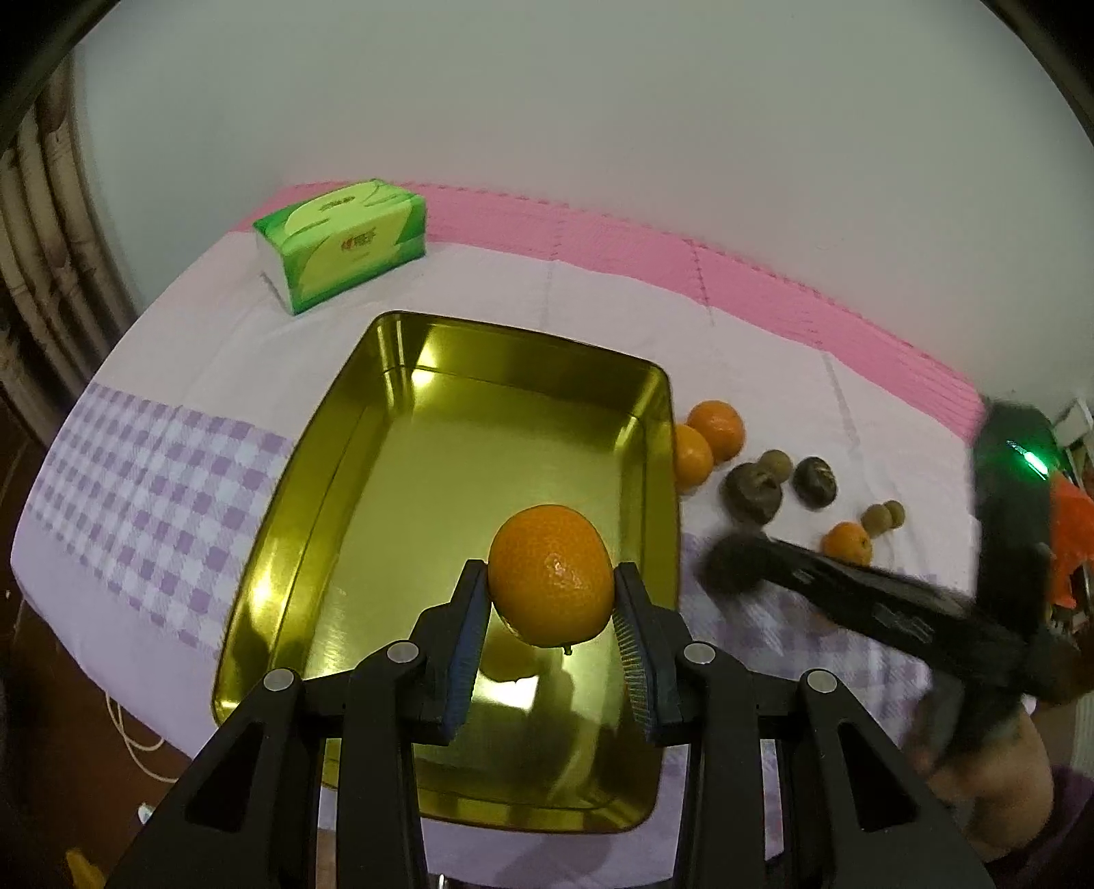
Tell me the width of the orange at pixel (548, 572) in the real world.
34 millimeters

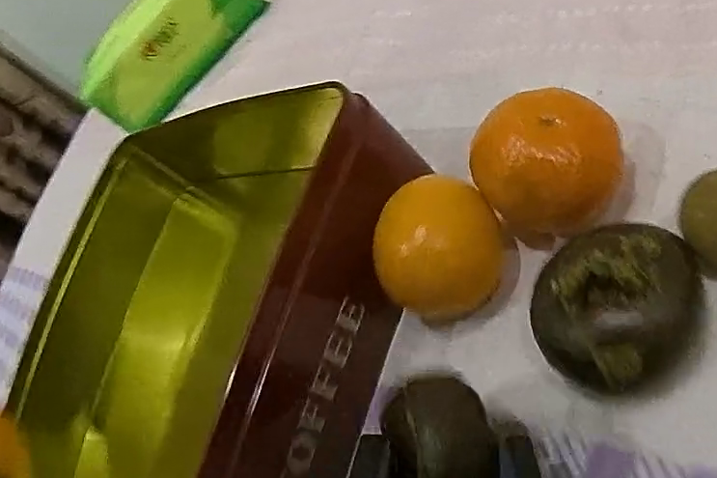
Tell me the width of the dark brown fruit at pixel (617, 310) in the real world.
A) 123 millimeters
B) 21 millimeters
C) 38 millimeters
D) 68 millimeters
C) 38 millimeters

